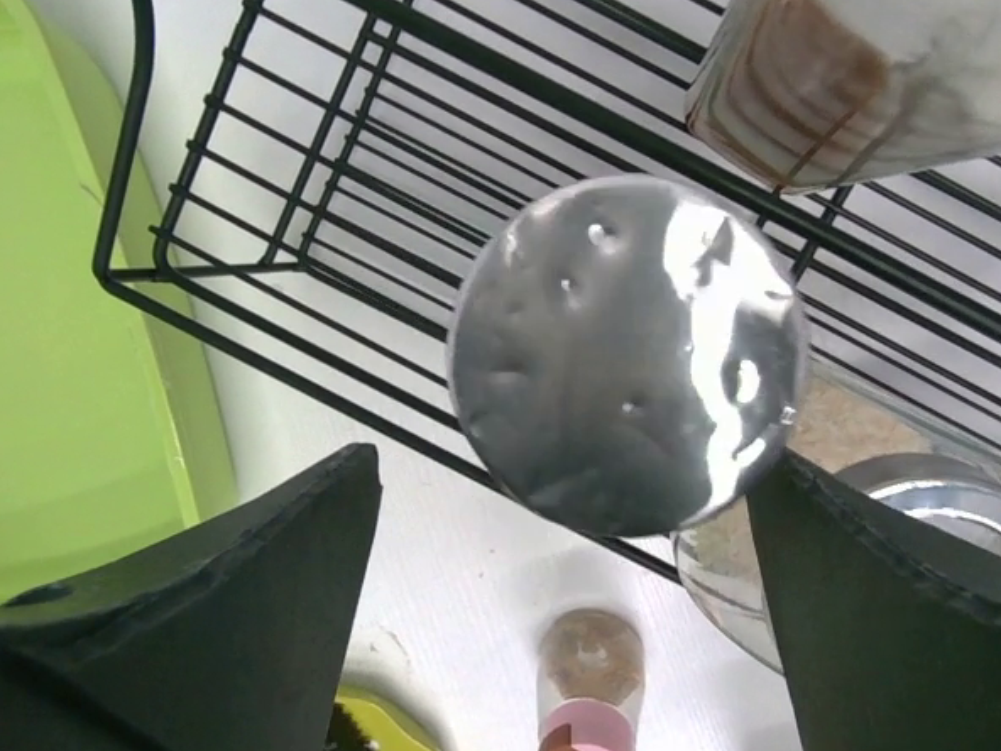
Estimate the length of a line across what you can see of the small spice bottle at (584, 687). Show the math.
Actual size ≈ 5.7 cm
Edge pixels: (538, 686), (643, 689)
Size in pixels = √((643 − 538)² + (689 − 686)²) = 105 px
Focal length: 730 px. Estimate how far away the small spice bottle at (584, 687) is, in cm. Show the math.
Depth = focal length × actual size ÷ size in pixels = 730 × 5.7 ÷ 105 = 39.6 cm
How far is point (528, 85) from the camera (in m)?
0.153
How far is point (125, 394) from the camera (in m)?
0.430
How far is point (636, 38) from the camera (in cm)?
37.7
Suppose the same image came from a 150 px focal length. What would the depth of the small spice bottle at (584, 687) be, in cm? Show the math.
Depth = focal length × actual size ÷ size in pixels = 150 × 5.7 ÷ 105 = 8.1 cm
